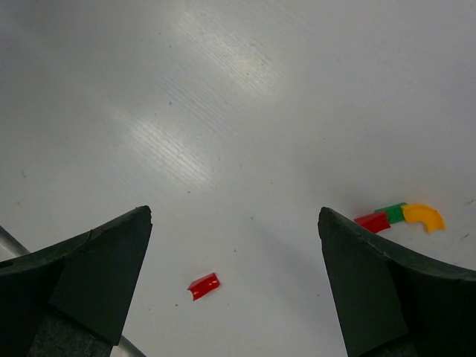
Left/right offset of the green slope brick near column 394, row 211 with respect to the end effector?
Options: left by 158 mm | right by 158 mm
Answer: right by 158 mm
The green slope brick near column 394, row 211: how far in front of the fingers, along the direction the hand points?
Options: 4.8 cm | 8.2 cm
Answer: 8.2 cm
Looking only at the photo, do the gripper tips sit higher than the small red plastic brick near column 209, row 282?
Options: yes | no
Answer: yes
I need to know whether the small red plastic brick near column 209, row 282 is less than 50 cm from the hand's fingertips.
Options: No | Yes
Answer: Yes
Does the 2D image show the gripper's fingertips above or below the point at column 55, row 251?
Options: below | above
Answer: above
